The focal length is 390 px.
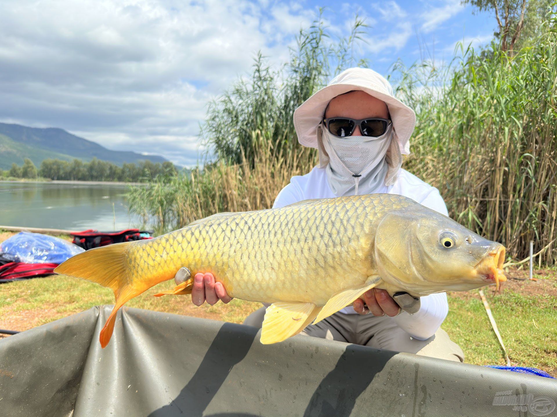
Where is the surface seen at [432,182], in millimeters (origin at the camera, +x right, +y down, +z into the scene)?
(1608, -269, 4105)

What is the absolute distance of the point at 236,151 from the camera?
5.57 metres

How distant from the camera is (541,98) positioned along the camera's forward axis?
360 centimetres

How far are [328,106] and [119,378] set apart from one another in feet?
4.44

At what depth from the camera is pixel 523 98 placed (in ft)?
12.1

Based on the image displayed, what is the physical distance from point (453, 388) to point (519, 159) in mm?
3256

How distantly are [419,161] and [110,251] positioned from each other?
3908 millimetres

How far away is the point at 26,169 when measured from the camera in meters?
66.1

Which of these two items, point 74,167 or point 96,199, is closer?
point 96,199

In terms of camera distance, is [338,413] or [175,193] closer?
[338,413]

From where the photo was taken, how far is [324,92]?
62.6 inches

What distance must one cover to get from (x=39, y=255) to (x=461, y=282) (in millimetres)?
4299

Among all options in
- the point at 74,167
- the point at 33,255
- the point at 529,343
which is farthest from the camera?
the point at 74,167

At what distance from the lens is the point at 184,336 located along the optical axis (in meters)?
1.38

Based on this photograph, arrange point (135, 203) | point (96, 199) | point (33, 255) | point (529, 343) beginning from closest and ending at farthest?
point (529, 343) < point (33, 255) < point (135, 203) < point (96, 199)

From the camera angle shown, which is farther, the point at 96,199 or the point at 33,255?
the point at 96,199

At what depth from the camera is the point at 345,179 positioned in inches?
63.2

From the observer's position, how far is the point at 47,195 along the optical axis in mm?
24047

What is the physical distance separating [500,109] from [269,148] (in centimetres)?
235

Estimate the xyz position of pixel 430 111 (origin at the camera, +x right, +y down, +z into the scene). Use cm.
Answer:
(176, -113, 454)

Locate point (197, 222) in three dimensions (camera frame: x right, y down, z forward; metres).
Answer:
(-0.25, 0.04, 1.19)

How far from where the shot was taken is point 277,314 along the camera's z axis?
0.98 m

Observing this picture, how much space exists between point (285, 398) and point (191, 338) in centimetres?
38
